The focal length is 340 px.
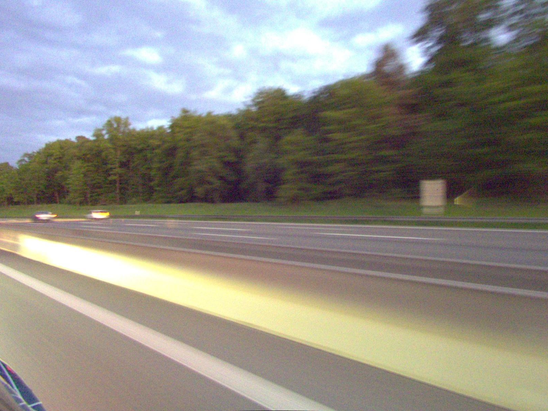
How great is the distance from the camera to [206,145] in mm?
57510

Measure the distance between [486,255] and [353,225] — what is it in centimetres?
1744

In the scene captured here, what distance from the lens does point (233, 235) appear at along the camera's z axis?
19.0 metres

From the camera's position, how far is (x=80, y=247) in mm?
8377

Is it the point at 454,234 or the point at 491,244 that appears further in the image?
the point at 454,234

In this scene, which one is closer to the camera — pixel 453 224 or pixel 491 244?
pixel 491 244

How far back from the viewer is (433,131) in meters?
31.3

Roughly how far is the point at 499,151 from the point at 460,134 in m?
4.28

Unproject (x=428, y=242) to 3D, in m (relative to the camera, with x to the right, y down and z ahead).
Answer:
(6.22, 1.45, 13.65)

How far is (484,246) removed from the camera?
1202 cm

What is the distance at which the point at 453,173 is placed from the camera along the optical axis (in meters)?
30.1

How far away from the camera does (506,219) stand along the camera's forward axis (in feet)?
70.4

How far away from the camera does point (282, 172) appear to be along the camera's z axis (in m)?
43.4

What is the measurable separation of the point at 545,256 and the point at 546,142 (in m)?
19.4

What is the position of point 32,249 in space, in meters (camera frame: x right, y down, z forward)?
(-7.62, 1.36, 10.90)

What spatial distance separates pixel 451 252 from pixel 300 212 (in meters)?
28.9

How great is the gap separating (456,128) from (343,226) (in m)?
14.1

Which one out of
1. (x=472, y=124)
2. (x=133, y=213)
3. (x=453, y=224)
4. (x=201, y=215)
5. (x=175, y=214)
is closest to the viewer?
(x=453, y=224)

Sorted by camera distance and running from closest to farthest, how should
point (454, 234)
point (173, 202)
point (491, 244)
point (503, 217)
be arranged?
point (491, 244)
point (454, 234)
point (503, 217)
point (173, 202)

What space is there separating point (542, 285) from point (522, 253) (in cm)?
852

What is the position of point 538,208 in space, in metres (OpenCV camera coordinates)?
(19.90, 0.22, 25.47)

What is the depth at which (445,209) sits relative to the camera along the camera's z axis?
96.8ft

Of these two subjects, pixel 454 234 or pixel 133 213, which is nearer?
pixel 454 234
